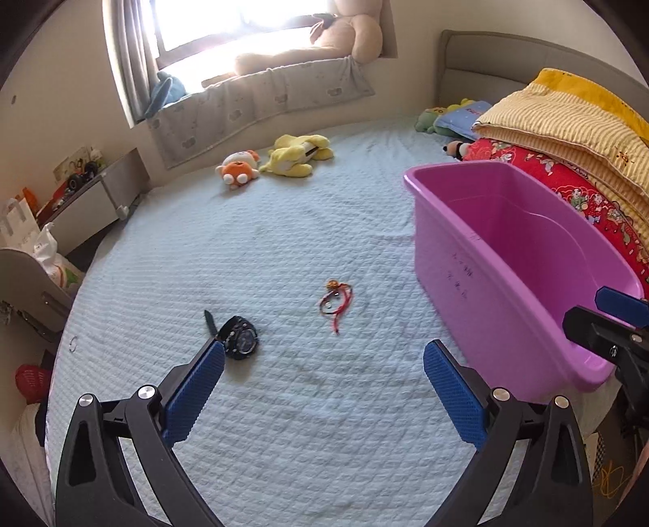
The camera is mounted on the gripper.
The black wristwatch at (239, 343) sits 34.9cm from the camera.
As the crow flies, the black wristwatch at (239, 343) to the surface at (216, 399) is 9.8cm.
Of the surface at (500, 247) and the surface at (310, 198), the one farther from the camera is the surface at (310, 198).
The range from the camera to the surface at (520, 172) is 31.3cm.
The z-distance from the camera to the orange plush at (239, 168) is 77.3cm.
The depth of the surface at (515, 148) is 38.6cm.
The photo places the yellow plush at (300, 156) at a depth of 75.6cm.
